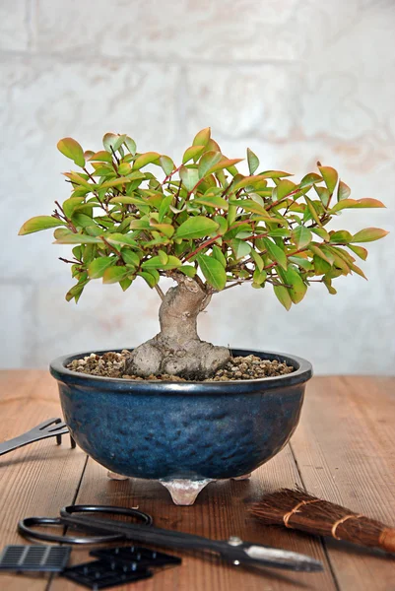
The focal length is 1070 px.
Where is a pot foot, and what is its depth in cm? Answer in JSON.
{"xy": [184, 490], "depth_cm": 68.7}
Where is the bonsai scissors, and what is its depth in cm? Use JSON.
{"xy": [160, 538], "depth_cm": 59.9}
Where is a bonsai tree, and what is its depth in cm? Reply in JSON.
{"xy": [197, 234], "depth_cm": 65.7}
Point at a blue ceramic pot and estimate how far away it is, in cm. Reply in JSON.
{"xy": [182, 421], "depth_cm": 65.6}
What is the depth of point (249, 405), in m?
0.66
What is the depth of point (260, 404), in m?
0.67
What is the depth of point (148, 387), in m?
0.65
